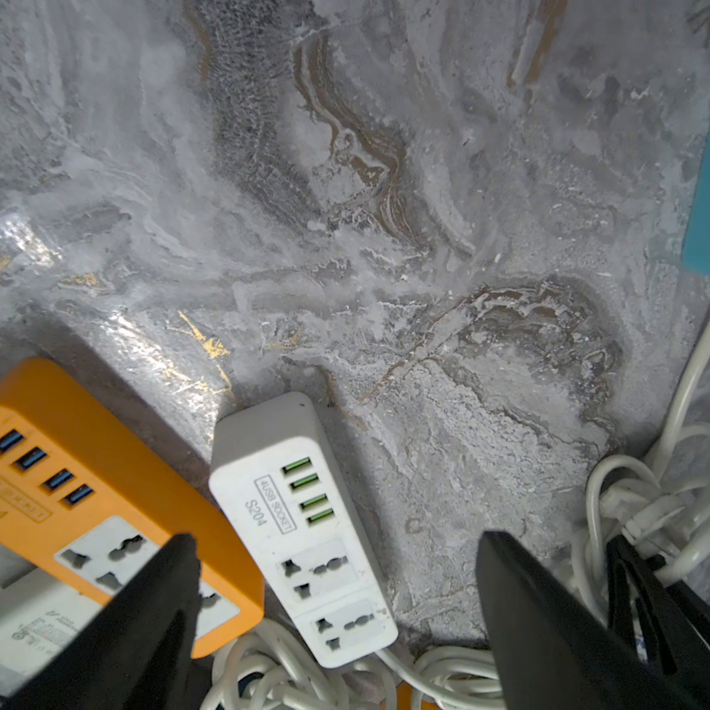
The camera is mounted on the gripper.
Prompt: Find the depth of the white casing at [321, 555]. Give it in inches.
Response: 7.6 inches.

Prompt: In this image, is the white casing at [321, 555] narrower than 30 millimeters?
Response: Nope.

